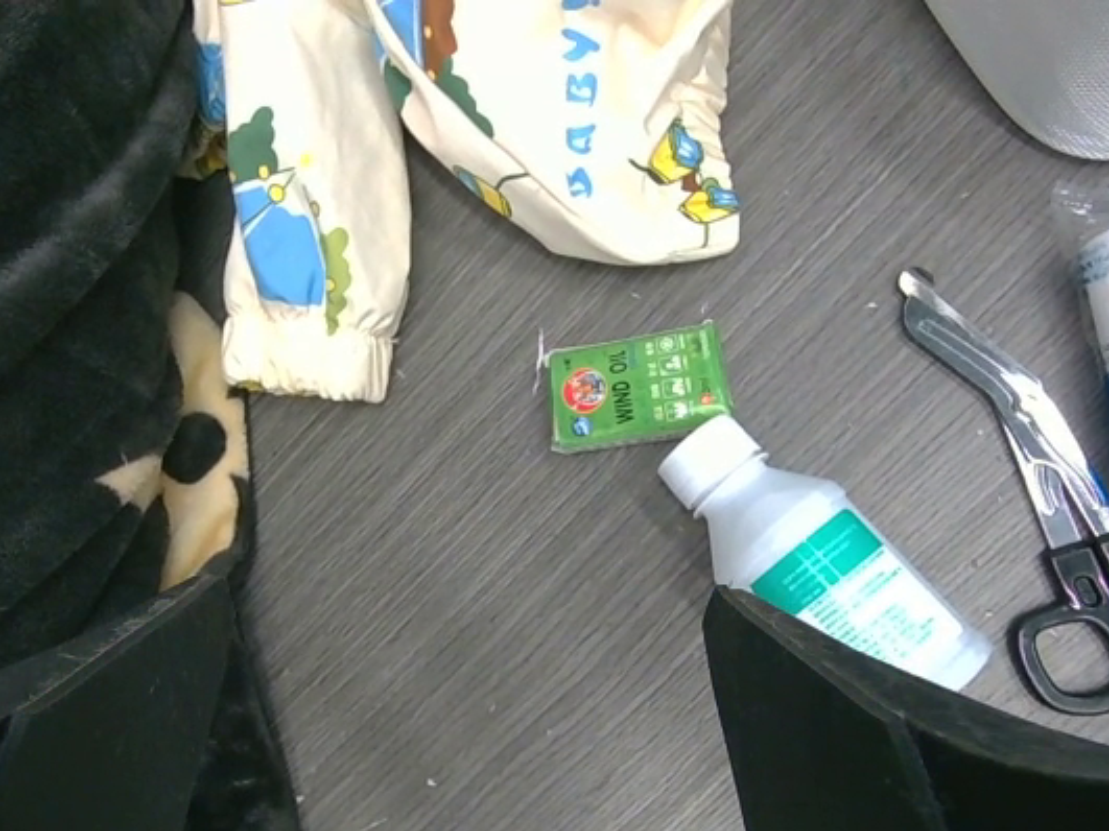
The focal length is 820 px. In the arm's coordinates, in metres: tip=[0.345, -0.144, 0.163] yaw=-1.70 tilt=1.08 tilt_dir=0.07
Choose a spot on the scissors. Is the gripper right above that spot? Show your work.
Scissors: pixel (1095, 552)
Where the gripper would land: (613, 619)
Error right in the picture ≈ 0.143 m
Error up in the picture ≈ 0.020 m
Picture right, in the arm's axes = (cos(yaw), sin(yaw)) = (cos(-1.70), sin(-1.70)) = (-0.129, -0.992)
Picture up, in the arm's axes = (-sin(yaw), cos(yaw)) = (0.992, -0.129)
Move = error right × picture right + error up × picture up = 0.143 × (-0.129, -0.992) + 0.020 × (0.992, -0.129) = (0.001, -0.144) m
Goal = tip + move = (0.345, -0.144) + (0.001, -0.144) = (0.346, -0.288) m
Length of the move = √(0.001² + (-0.144)²) = 0.144 m
Lined up (within 0.02 m)? 0.144 ≥ 0.02, so no
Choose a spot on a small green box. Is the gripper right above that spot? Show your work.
Small green box: pixel (650, 387)
Where the gripper would land: (613, 619)
Error right in the picture ≈ 0.017 m
Error up in the picture ≈ 0.075 m
Picture right, in the arm's axes = (cos(yaw), sin(yaw)) = (cos(-1.70), sin(-1.70)) = (-0.129, -0.992)
Picture up, in the arm's axes = (-sin(yaw), cos(yaw)) = (0.992, -0.129)
Move = error right × picture right + error up × picture up = 0.017 × (-0.129, -0.992) + 0.075 × (0.992, -0.129) = (0.072, -0.027) m
Goal = tip + move = (0.345, -0.144) + (0.072, -0.027) = (0.417, -0.171) m
Length of the move = √(0.072² + (-0.027)²) = 0.077 m
Lined up (within 0.02 m)? 0.077 ≥ 0.02, so no
